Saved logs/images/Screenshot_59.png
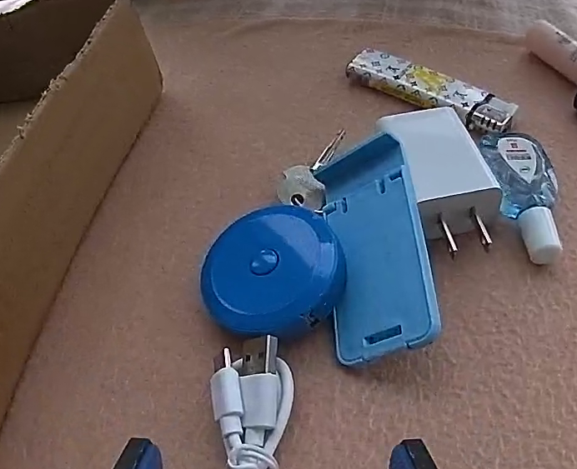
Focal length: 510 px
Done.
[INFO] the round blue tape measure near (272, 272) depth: 165 mm
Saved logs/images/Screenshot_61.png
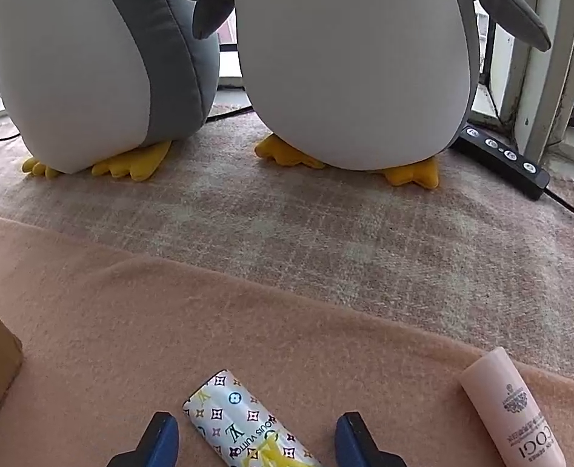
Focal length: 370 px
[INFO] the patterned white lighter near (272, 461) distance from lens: 99 mm
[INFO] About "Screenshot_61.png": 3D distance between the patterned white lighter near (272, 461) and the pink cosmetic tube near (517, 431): 80 mm
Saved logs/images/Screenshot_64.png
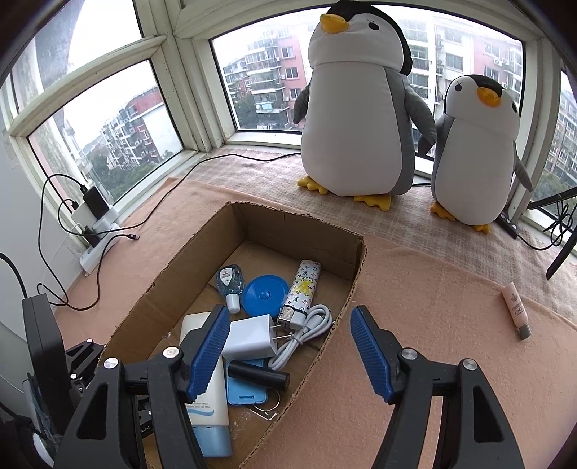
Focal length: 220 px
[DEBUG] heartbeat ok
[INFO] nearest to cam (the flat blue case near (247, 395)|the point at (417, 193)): the flat blue case near (247, 395)
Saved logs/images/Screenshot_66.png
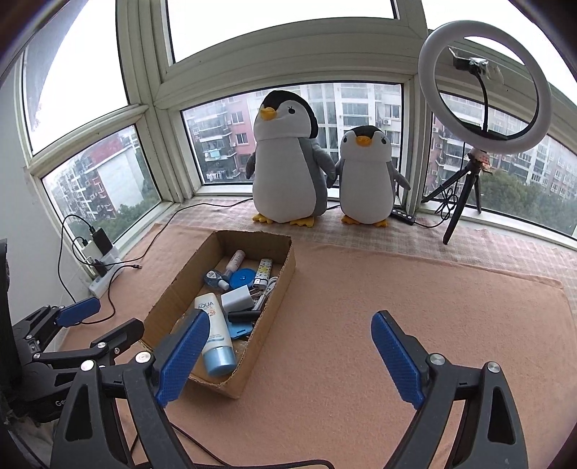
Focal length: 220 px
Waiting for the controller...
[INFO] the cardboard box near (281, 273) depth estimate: 323 mm
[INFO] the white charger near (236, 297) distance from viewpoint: 327 mm
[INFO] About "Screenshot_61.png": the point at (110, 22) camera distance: 169 mm
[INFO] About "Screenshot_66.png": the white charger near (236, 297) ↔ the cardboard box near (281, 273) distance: 78 mm
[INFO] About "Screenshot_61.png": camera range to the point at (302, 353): 134 mm
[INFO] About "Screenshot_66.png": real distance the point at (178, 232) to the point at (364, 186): 486 mm
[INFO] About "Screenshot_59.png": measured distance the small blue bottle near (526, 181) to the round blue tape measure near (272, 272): 97 mm
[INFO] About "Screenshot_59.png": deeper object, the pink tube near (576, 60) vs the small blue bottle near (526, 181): the pink tube
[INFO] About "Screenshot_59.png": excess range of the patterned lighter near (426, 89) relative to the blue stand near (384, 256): 57 mm
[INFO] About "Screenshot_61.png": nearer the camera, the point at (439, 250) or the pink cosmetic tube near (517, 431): the pink cosmetic tube near (517, 431)
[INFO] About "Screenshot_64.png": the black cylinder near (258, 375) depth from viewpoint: 158 mm
